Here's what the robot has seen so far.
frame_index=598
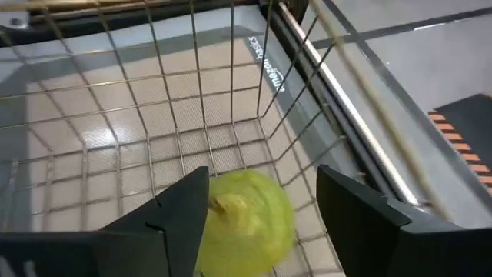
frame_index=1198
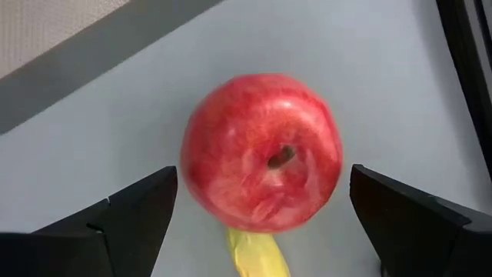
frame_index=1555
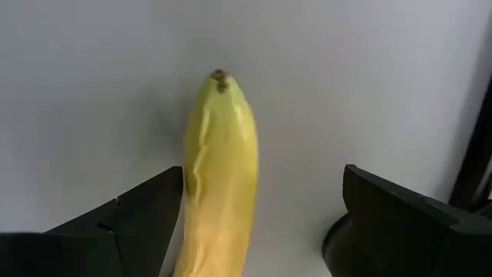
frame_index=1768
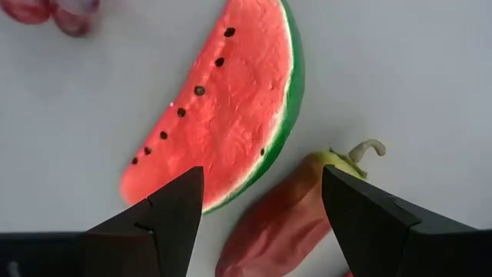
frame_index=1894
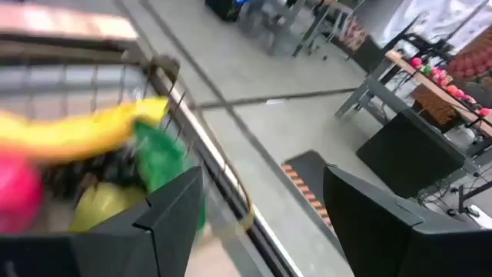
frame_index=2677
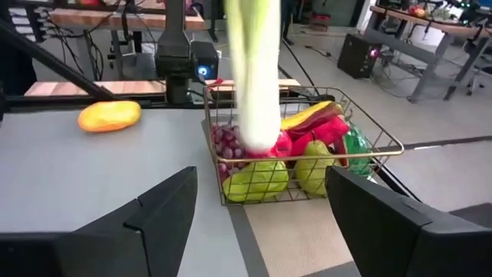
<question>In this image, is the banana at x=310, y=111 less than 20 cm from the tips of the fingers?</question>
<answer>No.</answer>
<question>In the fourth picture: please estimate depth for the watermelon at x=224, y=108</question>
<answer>11.8 cm from the camera.</answer>
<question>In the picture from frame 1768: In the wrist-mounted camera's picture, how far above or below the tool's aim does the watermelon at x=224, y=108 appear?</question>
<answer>Target offset 2.6 cm up.</answer>
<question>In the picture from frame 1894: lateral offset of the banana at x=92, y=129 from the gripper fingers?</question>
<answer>Roughly 15.7 cm to the left for the banana at x=92, y=129.</answer>
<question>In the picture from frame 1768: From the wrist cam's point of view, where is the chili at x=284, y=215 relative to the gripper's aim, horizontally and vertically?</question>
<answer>Just 1.1 cm to the right and 3.1 cm down.</answer>
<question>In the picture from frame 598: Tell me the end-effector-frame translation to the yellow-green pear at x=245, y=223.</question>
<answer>Go 1.0 cm to the left, 4.3 cm down and 2.3 cm forward.</answer>
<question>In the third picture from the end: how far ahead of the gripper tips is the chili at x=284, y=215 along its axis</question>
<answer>Approximately 1.4 cm.</answer>
